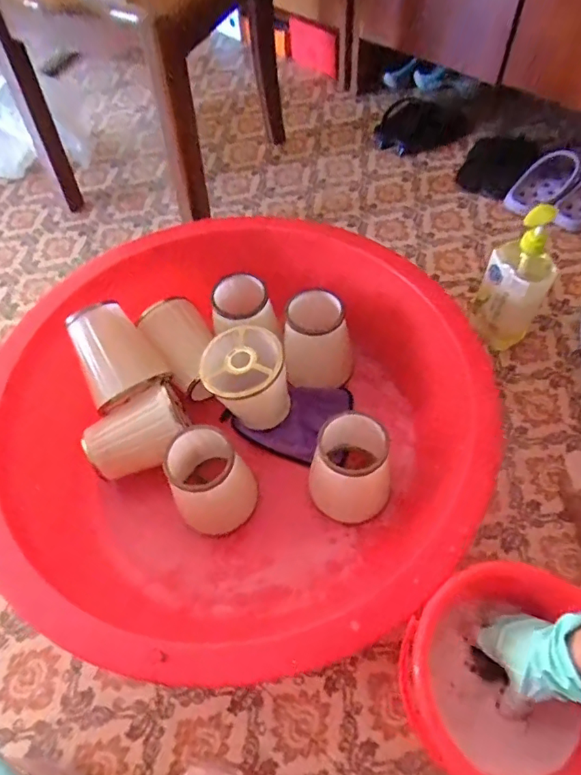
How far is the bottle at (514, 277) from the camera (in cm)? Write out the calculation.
Edges: (553, 206), (485, 341)
Real size: about 24.5 cm
Size in pixels = sqrt((553 - 485)^2 + (341 - 206)^2) = 151 px
Focal length: about 510 px
Distance = focal length * real size / size in pixels = 510 * 24.5 / 151 = 82.7 cm
